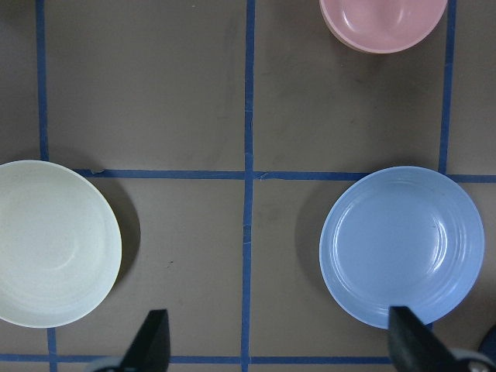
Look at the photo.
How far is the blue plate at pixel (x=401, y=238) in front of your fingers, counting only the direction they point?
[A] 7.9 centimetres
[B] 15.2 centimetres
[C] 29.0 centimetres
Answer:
[C]
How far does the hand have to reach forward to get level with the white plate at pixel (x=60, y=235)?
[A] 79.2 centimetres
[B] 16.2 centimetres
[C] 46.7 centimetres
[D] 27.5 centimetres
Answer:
[D]
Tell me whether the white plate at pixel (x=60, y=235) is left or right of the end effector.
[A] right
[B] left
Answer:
[B]
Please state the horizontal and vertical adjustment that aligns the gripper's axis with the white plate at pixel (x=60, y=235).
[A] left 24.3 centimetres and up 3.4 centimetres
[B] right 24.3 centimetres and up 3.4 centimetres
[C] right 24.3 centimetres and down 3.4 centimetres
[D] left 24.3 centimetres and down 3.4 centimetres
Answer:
[D]
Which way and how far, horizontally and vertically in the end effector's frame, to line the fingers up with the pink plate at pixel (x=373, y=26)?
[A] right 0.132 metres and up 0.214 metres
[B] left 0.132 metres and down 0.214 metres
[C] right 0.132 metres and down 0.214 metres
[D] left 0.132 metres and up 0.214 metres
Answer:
[A]
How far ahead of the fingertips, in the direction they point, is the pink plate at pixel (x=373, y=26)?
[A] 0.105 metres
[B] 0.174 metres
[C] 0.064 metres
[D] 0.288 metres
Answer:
[D]
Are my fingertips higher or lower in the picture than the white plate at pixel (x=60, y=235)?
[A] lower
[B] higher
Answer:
[A]
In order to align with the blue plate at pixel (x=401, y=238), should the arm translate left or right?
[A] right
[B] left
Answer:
[A]
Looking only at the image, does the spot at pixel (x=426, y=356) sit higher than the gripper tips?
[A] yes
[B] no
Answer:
[B]
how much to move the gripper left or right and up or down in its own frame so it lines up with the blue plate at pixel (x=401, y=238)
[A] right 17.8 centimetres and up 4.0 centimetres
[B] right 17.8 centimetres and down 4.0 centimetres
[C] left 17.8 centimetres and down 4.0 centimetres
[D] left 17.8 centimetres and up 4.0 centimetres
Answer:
[B]
